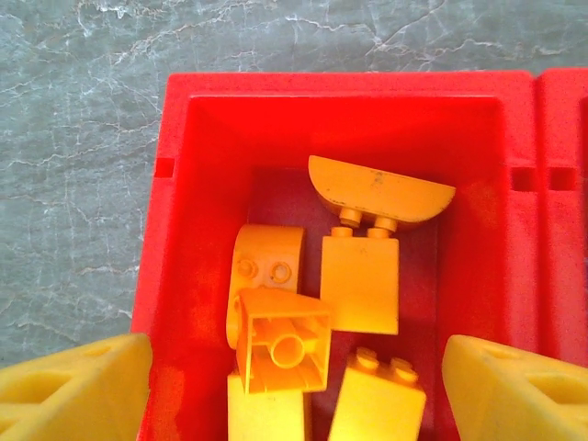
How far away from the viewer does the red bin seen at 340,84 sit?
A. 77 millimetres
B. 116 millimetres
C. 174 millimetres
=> B.
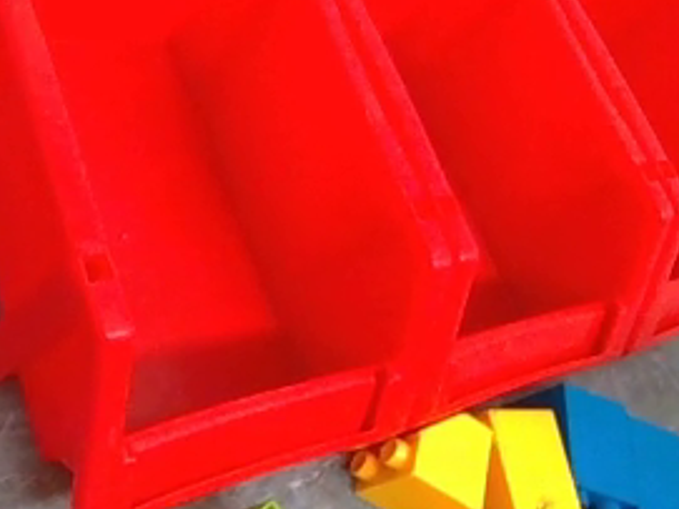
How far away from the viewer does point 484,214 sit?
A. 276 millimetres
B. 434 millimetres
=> B.
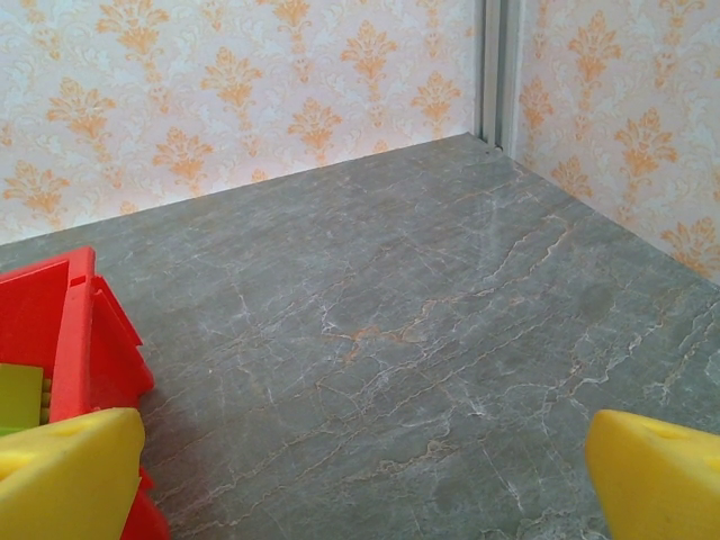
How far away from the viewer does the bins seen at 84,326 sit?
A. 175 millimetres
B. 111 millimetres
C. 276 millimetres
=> A.
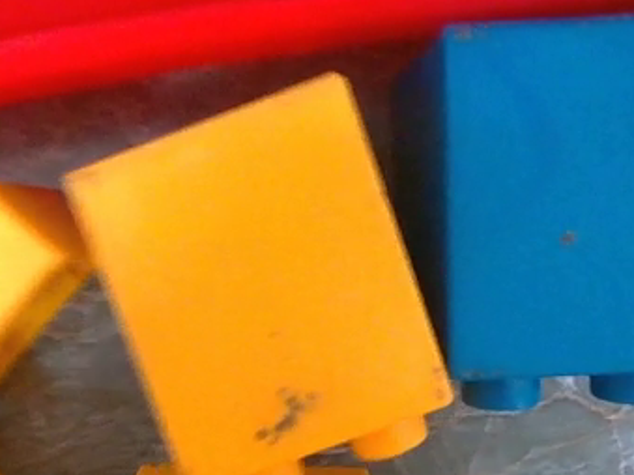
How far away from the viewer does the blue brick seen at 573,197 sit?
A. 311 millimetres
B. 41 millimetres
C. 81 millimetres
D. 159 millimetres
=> C.
